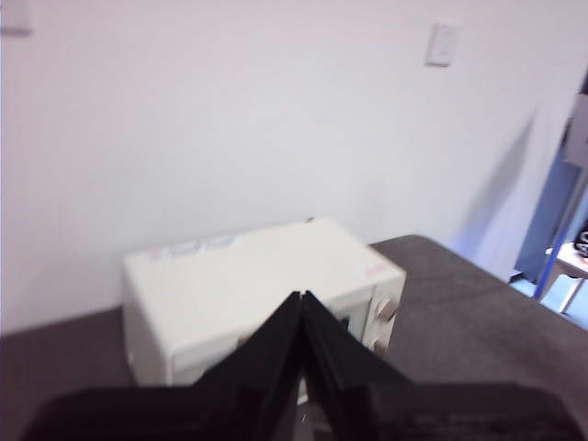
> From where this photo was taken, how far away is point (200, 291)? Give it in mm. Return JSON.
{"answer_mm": 533}
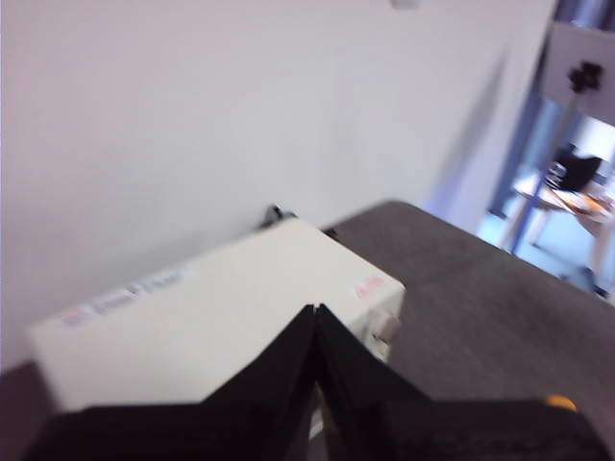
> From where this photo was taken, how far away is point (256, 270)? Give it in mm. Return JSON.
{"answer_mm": 549}
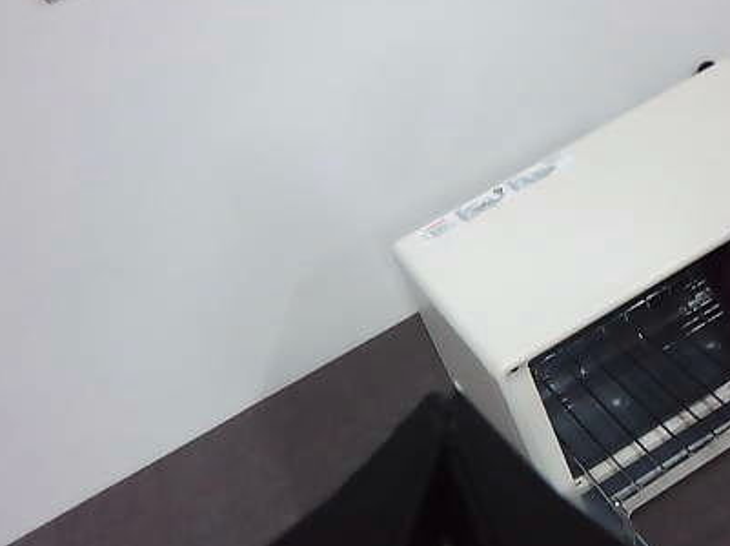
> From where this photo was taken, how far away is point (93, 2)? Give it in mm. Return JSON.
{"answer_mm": 712}
